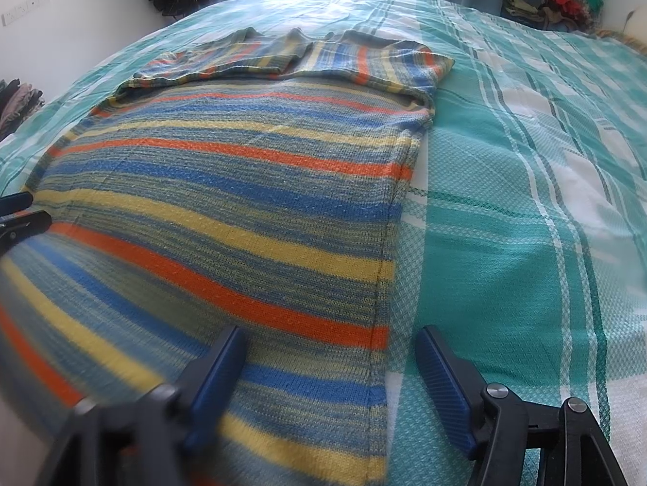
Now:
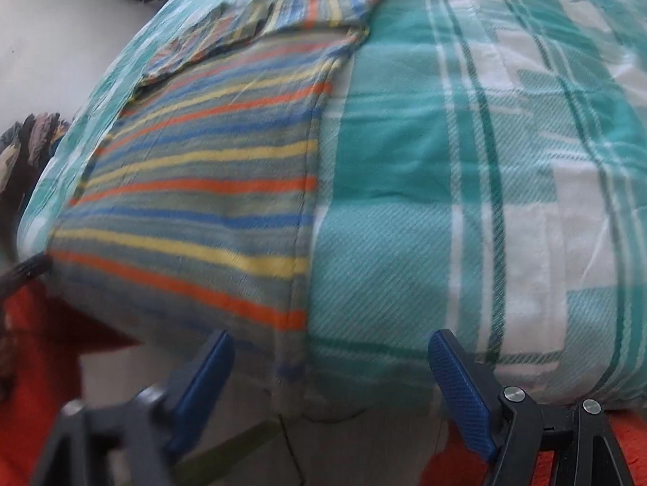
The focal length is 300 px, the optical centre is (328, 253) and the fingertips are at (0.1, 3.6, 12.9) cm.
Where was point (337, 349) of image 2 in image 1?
out of view
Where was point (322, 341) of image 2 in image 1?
out of view
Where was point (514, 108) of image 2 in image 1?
[608, 254]
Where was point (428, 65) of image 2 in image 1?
[518, 178]
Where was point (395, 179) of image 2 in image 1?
[500, 348]
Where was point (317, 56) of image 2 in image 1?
[380, 122]
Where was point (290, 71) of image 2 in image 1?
[342, 130]
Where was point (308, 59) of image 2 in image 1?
[366, 121]
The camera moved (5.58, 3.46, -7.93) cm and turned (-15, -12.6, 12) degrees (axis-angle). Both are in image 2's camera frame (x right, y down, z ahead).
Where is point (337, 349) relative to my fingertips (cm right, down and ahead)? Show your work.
Same point in image 1: out of view, so can't triangulate
Depth ≈ 14.3 cm
Right of the camera = (x - centre x) · depth / focal length = (337 - 328) · 14.3 / 300 = 0.4 cm
Down from the camera = (y - centre y) · depth / focal length = (349 - 253) · 14.3 / 300 = 4.6 cm
Offset = (right, down, depth) - fingertips = (0.4, 4.6, 14.3) - (0.1, 3.6, 12.9) = (0.3, 1.0, 1.4) cm
Between the fingers? maybe
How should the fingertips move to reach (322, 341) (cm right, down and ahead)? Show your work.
Same point in image 1: out of view, so can't triangulate
Depth ≈ 14.5 cm
Right of the camera = (x - centre x) · depth / focal length = (322 - 328) · 14.5 / 300 = -0.3 cm
Down from the camera = (y - centre y) · depth / focal length = (341 - 253) · 14.5 / 300 = 4.3 cm
Offset = (right, down, depth) - fingertips = (-0.3, 4.3, 14.5) - (0.1, 3.6, 12.9) = (-0.4, 0.7, 1.6) cm
Between the fingers? maybe
